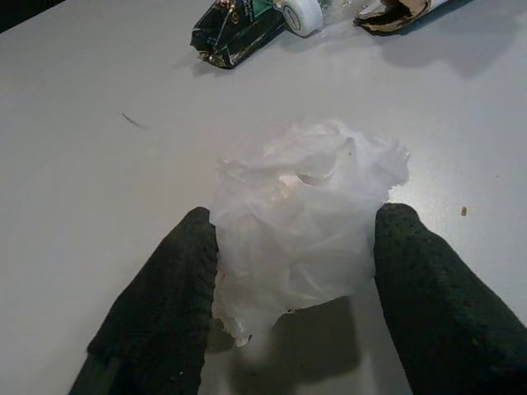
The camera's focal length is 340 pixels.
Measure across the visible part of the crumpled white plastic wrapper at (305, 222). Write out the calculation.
Physical size ≈ 4.7 cm
Opposite edges: (268, 144), (341, 296)
Apparent size = √((341 - 268)² + (296 - 144)²) = 169 px
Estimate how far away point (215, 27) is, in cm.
22.5
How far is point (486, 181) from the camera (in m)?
0.13
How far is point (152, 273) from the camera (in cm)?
7.0
